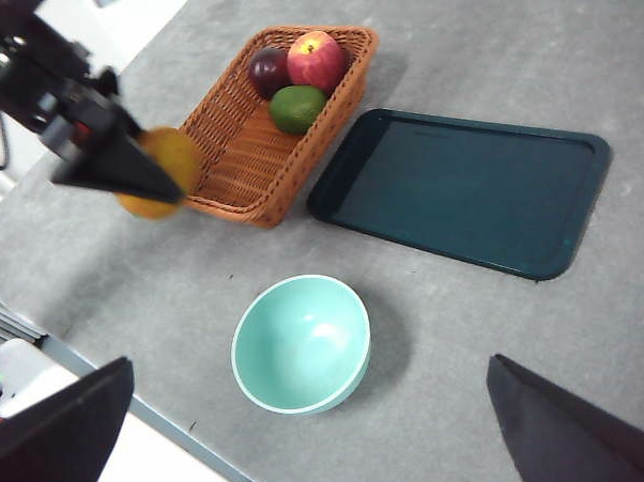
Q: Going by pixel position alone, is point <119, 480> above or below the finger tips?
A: Below.
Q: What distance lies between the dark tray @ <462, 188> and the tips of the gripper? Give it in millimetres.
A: Approximately 395 millimeters.
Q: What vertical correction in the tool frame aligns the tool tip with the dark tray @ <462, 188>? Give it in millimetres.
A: 39 millimeters down.
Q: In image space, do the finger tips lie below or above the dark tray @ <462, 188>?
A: Below.
